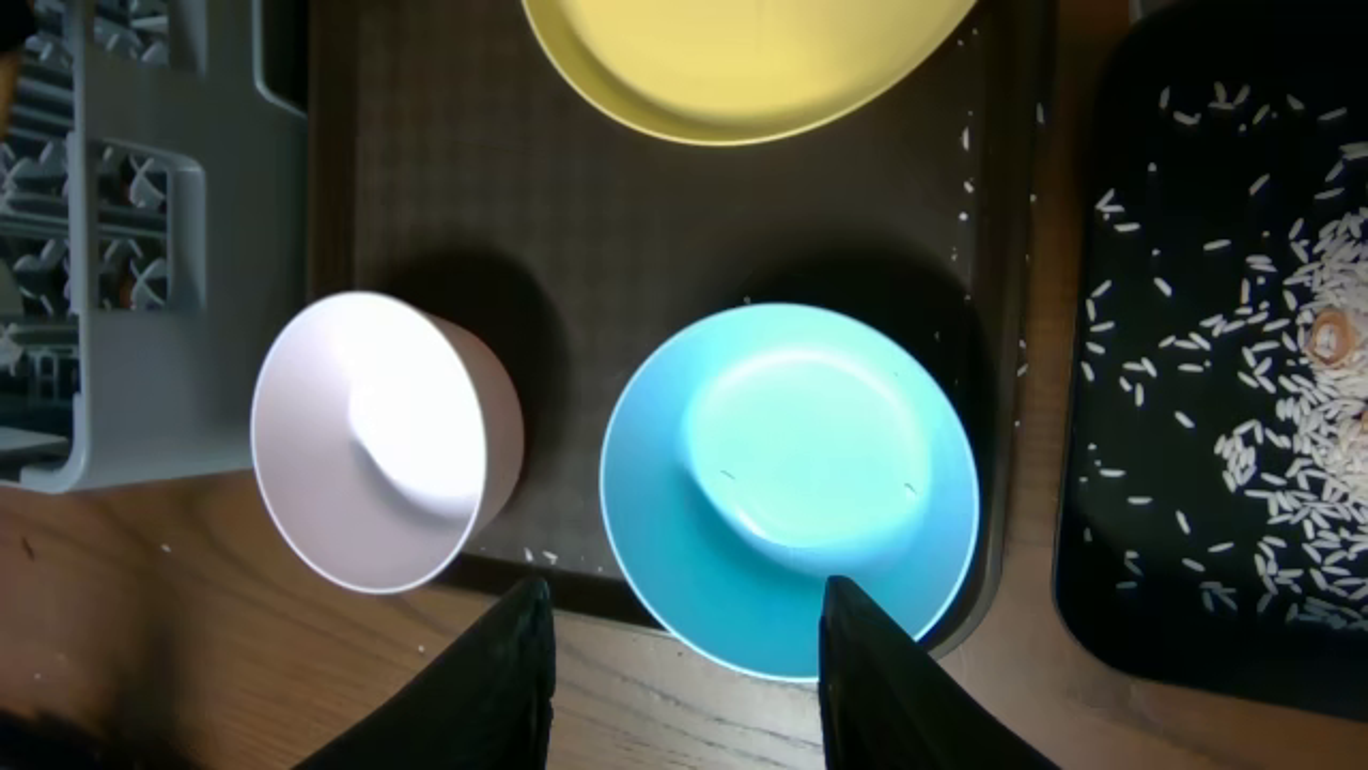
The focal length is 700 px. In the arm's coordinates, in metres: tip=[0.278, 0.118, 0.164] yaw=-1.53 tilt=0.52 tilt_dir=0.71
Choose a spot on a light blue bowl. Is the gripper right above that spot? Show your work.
Light blue bowl: at (785, 473)
Going straight down, the gripper lands at: (834, 464)
Offset right in the image ≈ -0.018 m
Offset up in the image ≈ -0.004 m
Image right, in the arm's axes = (cos(yaw), sin(yaw)) = (cos(-1.53), sin(-1.53)) = (0.041, -0.999)
Image up, in the arm's axes = (-sin(yaw), cos(yaw)) = (0.999, 0.041)
Move = offset right × image right + offset up × image up = -0.018 × (0.041, -0.999) + (-0.004) × (0.999, 0.041) = (-0.005, 0.018) m
Goal = tip + move = (0.278, 0.118) + (-0.005, 0.018) = (0.273, 0.136) m
Length of the move = √((-0.005)² + 0.018²) = 0.019 m
Lined up (within 0.02 m)? 0.019 < 0.02, so yes
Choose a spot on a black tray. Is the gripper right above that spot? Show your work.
Black tray: at (571, 234)
Going straight down, the gripper lands at: (834, 464)
Offset right in the image ≈ -0.107 m
Offset up in the image ≈ 0.090 m
Image right, in the arm's axes = (cos(yaw), sin(yaw)) = (cos(-1.53), sin(-1.53)) = (0.041, -0.999)
Image up, in the arm's axes = (-sin(yaw), cos(yaw)) = (0.999, 0.041)
Move = offset right × image right + offset up × image up = -0.107 × (0.041, -0.999) + 0.090 × (0.999, 0.041) = (0.086, 0.111) m
Goal = tip + move = (0.278, 0.118) + (0.086, 0.111) = (0.364, 0.229) m
Length of the move = √(0.086² + 0.111²) = 0.140 m
Lined up (within 0.02 m)? 0.140 ≥ 0.02, so no
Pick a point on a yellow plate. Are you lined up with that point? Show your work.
Yellow plate: at (710, 71)
Going straight down, the gripper lands at: (834, 464)
Offset right in the image ≈ -0.047 m
Offset up in the image ≈ 0.147 m
Image right, in the arm's axes = (cos(yaw), sin(yaw)) = (cos(-1.53), sin(-1.53)) = (0.041, -0.999)
Image up, in the arm's axes = (-sin(yaw), cos(yaw)) = (0.999, 0.041)
Move = offset right × image right + offset up × image up = -0.047 × (0.041, -0.999) + 0.147 × (0.999, 0.041) = (0.145, 0.053) m
Goal = tip + move = (0.278, 0.118) + (0.145, 0.053) = (0.423, 0.171) m
Length of the move = √(0.145² + 0.053²) = 0.154 m
Lined up (within 0.02 m)? 0.154 ≥ 0.02, so no
